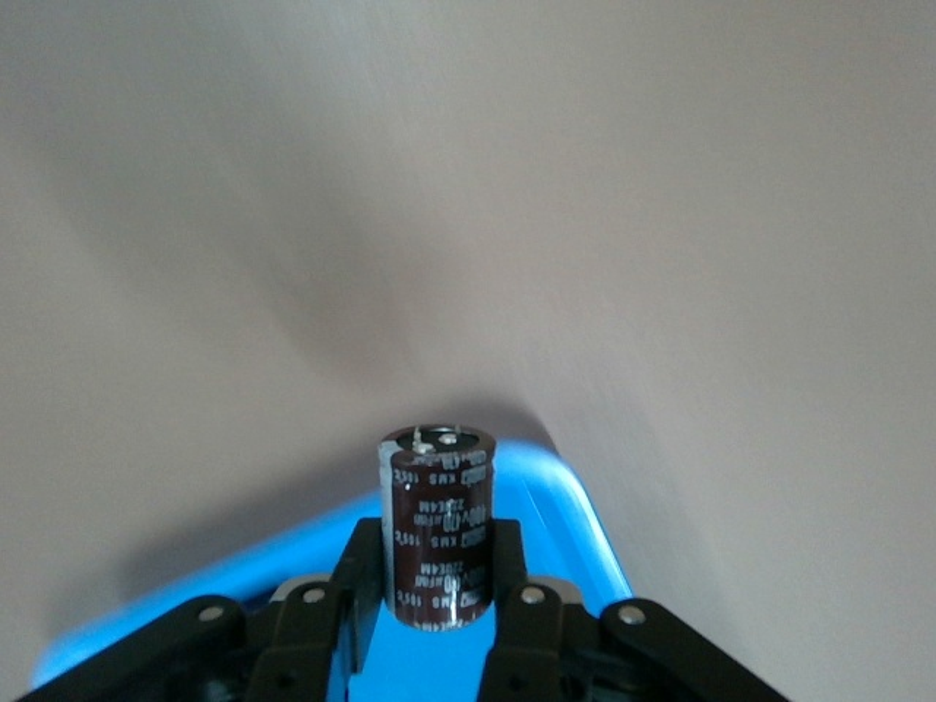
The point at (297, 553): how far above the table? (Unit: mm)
31 millimetres.
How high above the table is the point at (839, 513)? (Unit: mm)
0 millimetres.
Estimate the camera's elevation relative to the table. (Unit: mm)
246 millimetres.
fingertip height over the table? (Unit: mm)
99 millimetres.
